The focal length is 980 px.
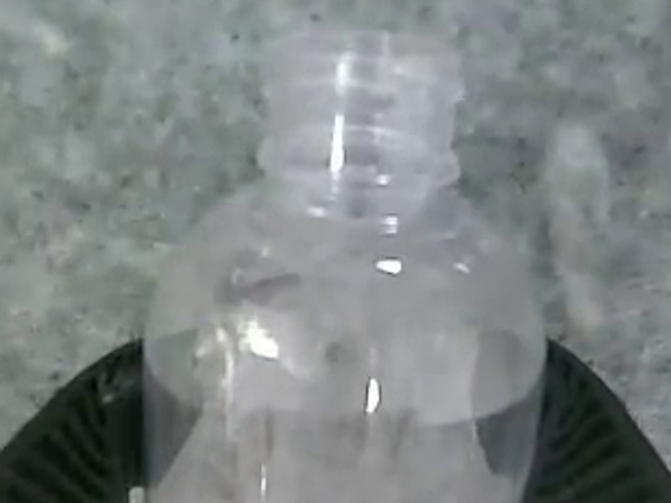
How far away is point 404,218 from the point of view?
11.1 cm

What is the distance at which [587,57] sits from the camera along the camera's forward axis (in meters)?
0.11

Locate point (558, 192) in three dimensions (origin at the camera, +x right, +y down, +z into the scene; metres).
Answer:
(0.027, -0.007, 0.118)

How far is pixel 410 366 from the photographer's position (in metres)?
0.12

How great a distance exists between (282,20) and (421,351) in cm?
4.1

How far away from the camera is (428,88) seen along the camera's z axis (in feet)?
0.36

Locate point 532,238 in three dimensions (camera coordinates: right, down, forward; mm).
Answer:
(24, -2, 119)

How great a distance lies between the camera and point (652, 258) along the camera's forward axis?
0.397ft

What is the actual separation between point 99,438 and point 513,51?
0.208ft

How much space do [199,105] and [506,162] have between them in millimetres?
37

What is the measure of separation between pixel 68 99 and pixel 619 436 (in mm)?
73

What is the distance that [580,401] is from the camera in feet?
0.37

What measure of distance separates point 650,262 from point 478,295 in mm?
24

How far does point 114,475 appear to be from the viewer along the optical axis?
10.7 centimetres

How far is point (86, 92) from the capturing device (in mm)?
115

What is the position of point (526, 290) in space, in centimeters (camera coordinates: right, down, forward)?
(2.3, 0.5, 11.8)

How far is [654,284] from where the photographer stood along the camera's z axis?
4.81 inches
